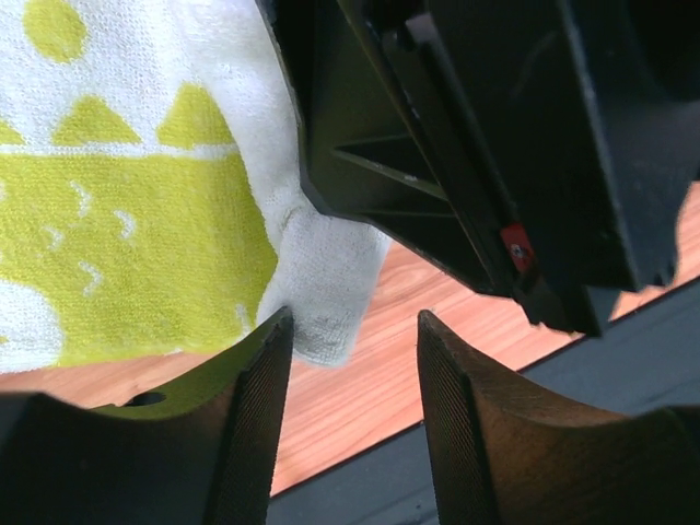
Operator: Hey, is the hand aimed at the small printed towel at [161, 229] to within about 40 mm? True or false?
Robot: false
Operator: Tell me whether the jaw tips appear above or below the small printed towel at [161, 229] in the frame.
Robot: The jaw tips appear below the small printed towel at [161, 229] in the frame.
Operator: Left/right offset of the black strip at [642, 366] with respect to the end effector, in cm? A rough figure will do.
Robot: It's 14 cm right.
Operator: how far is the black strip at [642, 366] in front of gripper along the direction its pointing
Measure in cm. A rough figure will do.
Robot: Around 2 cm forward.
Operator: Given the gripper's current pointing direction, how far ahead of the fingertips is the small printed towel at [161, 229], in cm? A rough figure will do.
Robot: I'd say 2 cm.
